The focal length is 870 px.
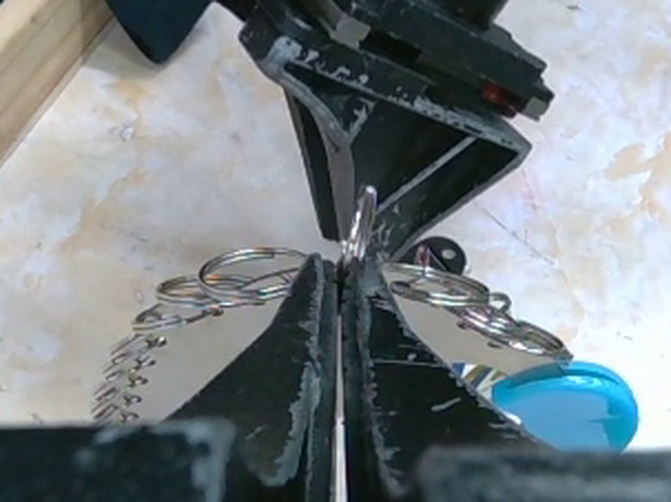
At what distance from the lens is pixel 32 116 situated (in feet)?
1.265

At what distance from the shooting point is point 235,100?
1.330ft

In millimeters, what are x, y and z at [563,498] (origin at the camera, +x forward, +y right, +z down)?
(34, 9, 10)

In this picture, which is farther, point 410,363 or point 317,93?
point 317,93

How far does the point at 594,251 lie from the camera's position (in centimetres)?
37.1

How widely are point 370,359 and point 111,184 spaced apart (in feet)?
0.968

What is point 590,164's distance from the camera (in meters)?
0.396

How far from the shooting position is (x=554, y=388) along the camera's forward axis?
17.0 centimetres

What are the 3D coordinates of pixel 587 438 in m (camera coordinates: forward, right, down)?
(0.180, 0.051, 0.038)

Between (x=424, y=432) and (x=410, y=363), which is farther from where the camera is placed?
(x=410, y=363)

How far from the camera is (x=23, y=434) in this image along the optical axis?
1.43 inches

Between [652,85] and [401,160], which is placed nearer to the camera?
[401,160]

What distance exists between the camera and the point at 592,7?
455 millimetres

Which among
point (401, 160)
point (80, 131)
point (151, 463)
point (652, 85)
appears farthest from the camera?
point (652, 85)

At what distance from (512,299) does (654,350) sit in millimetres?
59

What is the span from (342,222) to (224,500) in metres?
0.250

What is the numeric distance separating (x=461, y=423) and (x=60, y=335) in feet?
0.913

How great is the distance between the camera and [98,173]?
0.378 metres

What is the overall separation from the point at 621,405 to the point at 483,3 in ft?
0.382

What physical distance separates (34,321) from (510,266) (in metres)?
0.192

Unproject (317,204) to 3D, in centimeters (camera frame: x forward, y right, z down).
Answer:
(31.0, -0.6, -1.7)

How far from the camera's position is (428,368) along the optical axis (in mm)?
100

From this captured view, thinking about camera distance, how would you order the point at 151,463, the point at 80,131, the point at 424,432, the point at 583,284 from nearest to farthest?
the point at 151,463, the point at 424,432, the point at 583,284, the point at 80,131
